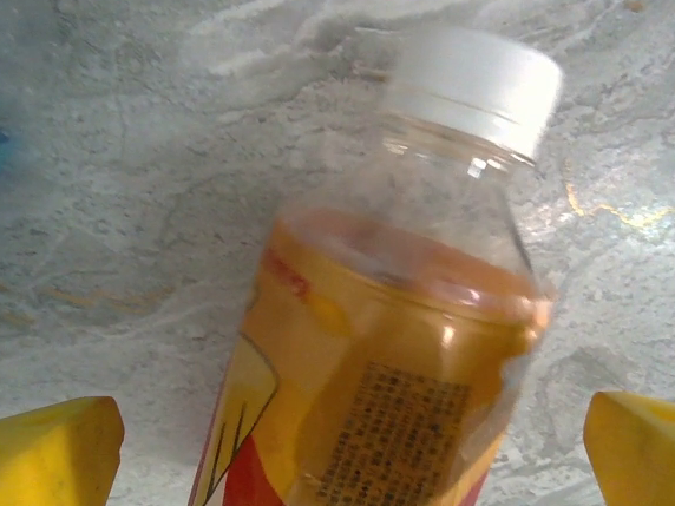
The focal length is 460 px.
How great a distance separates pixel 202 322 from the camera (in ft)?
0.420

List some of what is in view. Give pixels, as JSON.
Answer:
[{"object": "white-capped bottle", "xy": [392, 365]}]

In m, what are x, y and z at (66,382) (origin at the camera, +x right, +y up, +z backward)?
(-0.077, -0.037, -0.131)

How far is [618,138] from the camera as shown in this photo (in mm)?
118

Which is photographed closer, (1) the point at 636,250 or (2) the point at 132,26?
(2) the point at 132,26

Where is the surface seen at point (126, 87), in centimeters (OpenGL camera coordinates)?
(-5.0, 3.9, -11.0)

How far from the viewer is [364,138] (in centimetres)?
11.6

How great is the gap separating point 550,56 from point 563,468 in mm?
126

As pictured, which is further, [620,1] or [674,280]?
[674,280]

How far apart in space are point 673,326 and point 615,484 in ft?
0.244

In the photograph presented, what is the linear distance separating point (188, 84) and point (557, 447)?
15.2 cm

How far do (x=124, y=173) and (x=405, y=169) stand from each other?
71 mm

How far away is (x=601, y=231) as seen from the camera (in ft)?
0.412

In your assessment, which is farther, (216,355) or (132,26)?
(216,355)

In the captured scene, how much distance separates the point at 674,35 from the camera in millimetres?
112

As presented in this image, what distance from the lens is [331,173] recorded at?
0.387 ft

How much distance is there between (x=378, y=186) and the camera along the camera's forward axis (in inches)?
4.71

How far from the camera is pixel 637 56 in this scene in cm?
11.3
